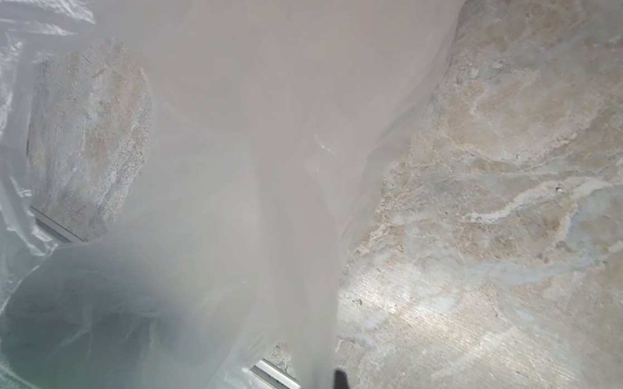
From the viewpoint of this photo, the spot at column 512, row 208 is 26.8 centimeters away.
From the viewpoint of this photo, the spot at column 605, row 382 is 24.8 centimeters away.
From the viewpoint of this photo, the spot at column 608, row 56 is 23.3 centimeters away.
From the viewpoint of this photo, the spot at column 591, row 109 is 24.0 centimeters away.
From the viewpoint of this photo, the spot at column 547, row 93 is 25.2 centimeters away.
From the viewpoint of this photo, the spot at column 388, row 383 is 32.7 centimeters away.
